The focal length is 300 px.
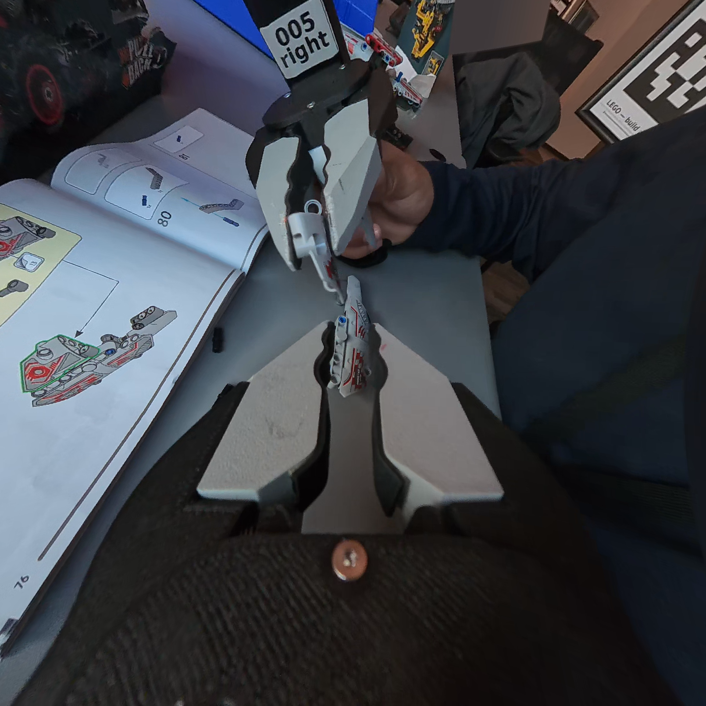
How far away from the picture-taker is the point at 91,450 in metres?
0.128

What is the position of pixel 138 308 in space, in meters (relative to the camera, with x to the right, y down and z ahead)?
(-0.117, -0.024, 0.162)

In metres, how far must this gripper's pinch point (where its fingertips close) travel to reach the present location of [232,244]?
0.120

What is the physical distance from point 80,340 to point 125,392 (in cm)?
3.5

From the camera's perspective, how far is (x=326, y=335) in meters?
0.120

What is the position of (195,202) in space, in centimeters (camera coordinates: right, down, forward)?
(-11.2, -10.7, 21.0)

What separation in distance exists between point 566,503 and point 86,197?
282 mm

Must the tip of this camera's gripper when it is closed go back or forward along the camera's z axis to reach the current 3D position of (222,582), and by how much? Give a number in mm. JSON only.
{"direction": "back", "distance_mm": 105}

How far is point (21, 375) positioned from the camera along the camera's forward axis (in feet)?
0.434

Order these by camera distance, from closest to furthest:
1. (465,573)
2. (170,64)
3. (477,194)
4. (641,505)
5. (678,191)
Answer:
1. (465,573)
2. (641,505)
3. (678,191)
4. (477,194)
5. (170,64)

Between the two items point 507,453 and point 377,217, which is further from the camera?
point 377,217

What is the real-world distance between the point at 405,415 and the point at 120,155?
26.6cm

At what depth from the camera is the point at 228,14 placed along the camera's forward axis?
0.419 m

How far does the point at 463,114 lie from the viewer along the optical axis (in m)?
1.011

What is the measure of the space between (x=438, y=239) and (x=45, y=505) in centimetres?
34.0

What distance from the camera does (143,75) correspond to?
10.06 inches

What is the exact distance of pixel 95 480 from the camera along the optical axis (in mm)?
123

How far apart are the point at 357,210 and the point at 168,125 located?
0.852 feet

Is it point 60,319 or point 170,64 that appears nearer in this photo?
point 60,319

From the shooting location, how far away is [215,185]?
0.801 ft

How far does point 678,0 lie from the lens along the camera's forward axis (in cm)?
333.2

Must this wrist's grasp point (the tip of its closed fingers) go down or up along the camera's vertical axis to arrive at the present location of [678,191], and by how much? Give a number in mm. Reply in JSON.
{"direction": "up", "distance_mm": 96}

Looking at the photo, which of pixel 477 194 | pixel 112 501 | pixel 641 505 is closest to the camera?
pixel 112 501

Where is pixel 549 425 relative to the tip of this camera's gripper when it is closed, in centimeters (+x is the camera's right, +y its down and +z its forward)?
(15.1, 7.1, 7.5)

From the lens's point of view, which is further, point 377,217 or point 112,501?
point 377,217

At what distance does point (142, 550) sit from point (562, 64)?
164.7 cm

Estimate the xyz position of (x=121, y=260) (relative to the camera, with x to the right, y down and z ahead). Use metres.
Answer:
(-0.132, -0.052, 0.168)
